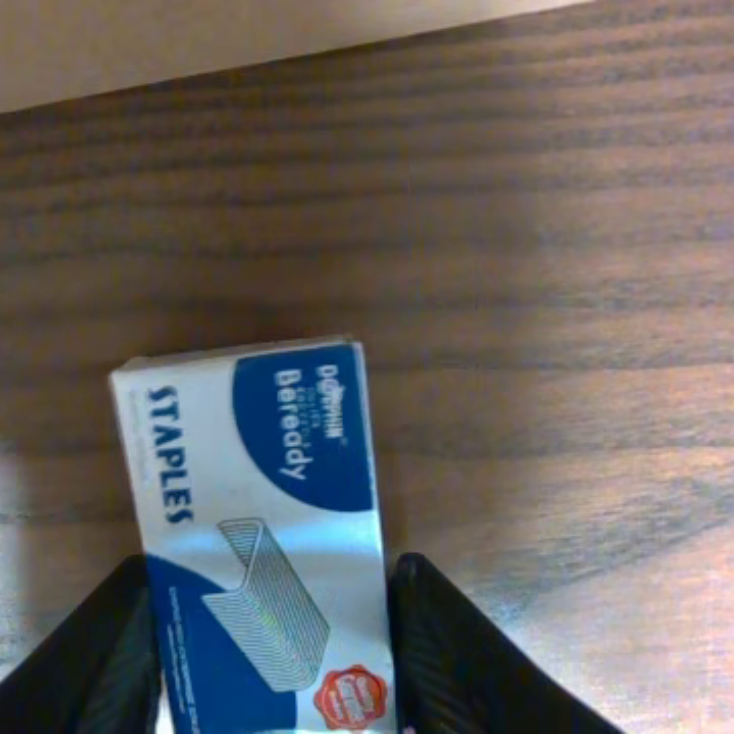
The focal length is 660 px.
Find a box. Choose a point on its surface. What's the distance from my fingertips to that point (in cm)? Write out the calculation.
Where the fingertips would meet: pixel (269, 607), depth ≈ 9.5 cm
Box: pixel (243, 418), depth ≈ 7.8 cm
Ahead = object depth - fingertip depth = 7.8 - 9.5 = -1.7 cm
Right of the fingertips ≈ -0.3 cm
Down from the fingertips ≈ -2.8 cm
Straight-line distance = sqrt(ahead^2 + right^2 + down^2) = sqrt((-1.7)^2 + (-0.3)^2 + (-2.8)^2) = 3.3 cm
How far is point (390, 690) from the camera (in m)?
0.083
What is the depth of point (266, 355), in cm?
7.7
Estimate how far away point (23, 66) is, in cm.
9.0
